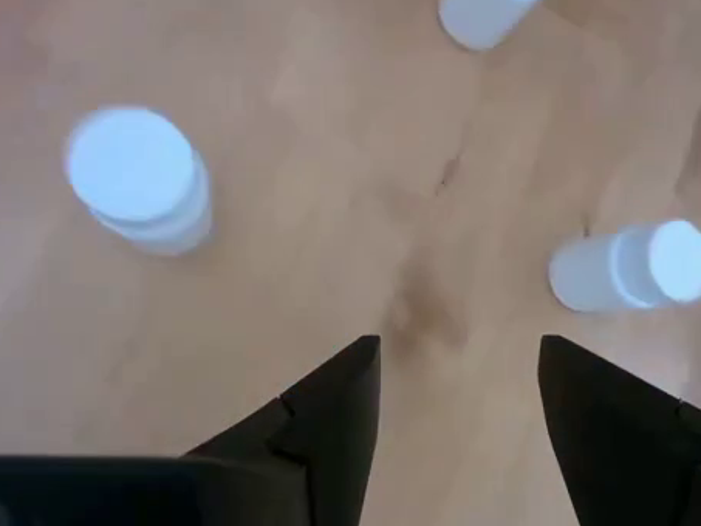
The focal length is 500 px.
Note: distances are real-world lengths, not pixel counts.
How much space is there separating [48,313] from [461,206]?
0.19 meters

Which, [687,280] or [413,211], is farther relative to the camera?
[413,211]

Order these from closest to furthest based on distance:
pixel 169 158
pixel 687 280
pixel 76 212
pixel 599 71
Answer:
pixel 169 158
pixel 687 280
pixel 76 212
pixel 599 71

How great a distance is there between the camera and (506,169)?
0.855 feet

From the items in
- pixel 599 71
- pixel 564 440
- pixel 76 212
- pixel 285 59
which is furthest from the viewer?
pixel 599 71

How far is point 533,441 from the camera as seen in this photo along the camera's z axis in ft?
0.81

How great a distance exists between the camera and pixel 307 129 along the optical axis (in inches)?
9.45

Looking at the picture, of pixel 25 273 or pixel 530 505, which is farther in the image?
pixel 530 505

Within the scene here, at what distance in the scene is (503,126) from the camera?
264 mm

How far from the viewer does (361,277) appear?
237mm

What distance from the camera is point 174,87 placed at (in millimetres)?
229

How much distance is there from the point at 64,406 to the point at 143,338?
38 mm

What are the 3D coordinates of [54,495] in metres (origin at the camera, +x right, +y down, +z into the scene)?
(-0.021, 0.017, 0.038)

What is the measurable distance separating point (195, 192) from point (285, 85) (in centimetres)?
10.0

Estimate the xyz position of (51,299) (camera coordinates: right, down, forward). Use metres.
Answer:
(-0.118, 0.015, 0.210)

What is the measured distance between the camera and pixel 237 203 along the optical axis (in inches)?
9.02

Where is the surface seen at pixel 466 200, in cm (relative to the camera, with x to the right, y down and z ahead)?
(6.0, -3.2, 25.4)

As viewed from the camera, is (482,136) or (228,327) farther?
(482,136)

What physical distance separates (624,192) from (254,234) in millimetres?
208

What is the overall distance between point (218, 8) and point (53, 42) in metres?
0.07

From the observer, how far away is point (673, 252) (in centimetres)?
19.3

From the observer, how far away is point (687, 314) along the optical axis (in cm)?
27.6

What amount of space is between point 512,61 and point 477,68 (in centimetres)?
2.3
